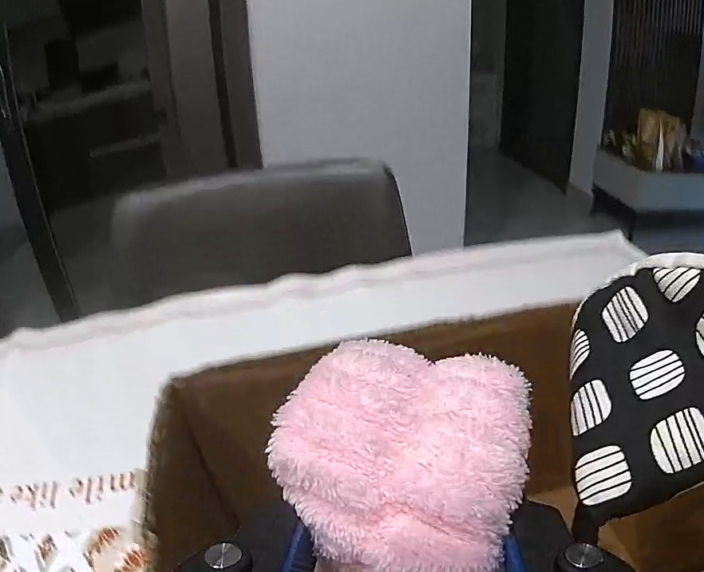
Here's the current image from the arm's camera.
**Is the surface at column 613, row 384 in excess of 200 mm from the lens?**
no

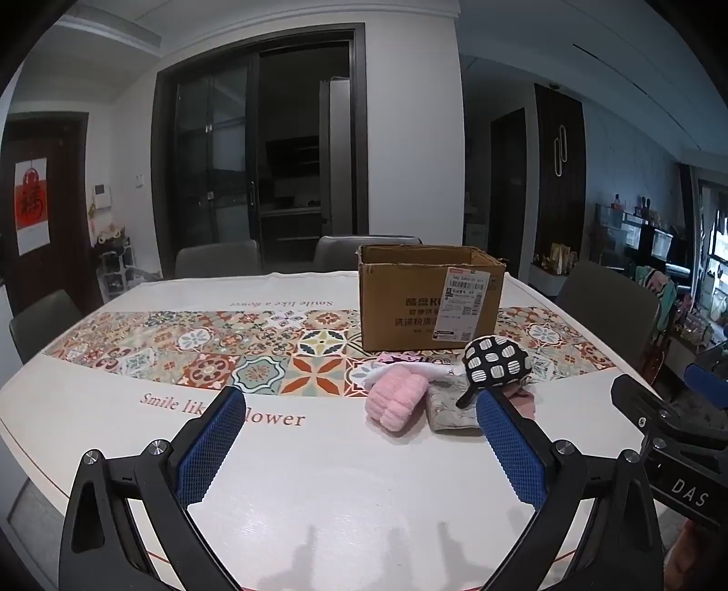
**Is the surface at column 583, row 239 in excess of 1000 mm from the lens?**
yes

